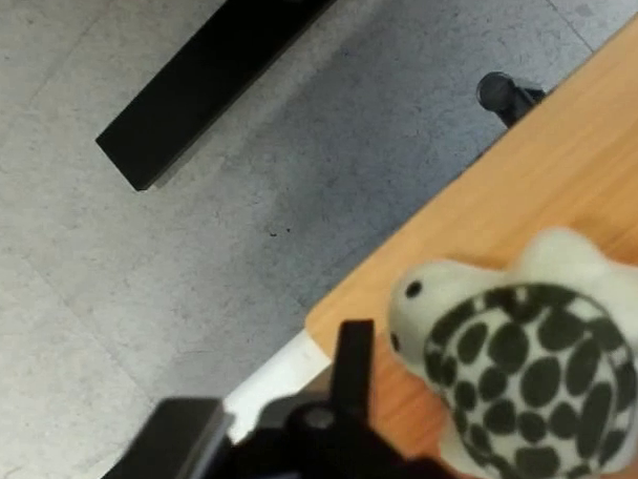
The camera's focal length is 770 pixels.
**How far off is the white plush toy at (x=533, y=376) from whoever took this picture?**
About 5.5 inches.

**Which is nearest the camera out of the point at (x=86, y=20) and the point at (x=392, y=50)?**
The point at (x=392, y=50).

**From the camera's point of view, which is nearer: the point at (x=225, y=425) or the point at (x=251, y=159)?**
The point at (x=225, y=425).

